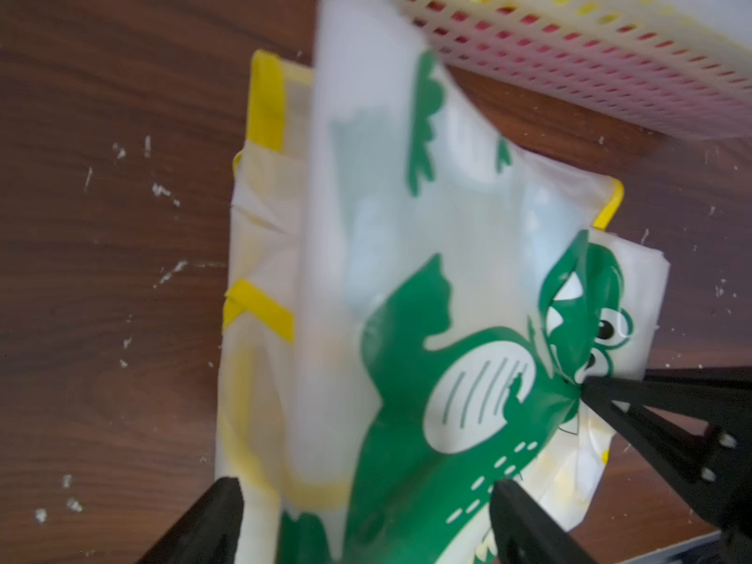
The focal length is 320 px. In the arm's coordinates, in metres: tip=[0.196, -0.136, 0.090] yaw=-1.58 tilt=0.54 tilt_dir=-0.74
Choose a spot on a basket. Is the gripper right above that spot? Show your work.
Basket: at (601, 64)
Going straight down, the gripper lands at: (313, 394)
Gap right in the picture ≈ 0.131 m
Gap up in the picture ≈ 0.153 m
Picture right, in the arm's axes = (cos(yaw), sin(yaw)) = (cos(-1.58), sin(-1.58)) = (-0.009, -1.000)
Picture up, in the arm's axes = (-sin(yaw), cos(yaw)) = (1.000, -0.009)
Move = gap right × picture right + gap up × picture up = 0.131 × (-0.009, -1.000) + 0.153 × (1.000, -0.009) = (0.152, -0.132) m
Target = tip + move = (0.196, -0.136) + (0.152, -0.132) = (0.348, -0.268) m
Distance to move = √(0.152² + (-0.132)²) = 0.201 m
Lined up (within 0.02 m)? 0.201 ≥ 0.02, so no
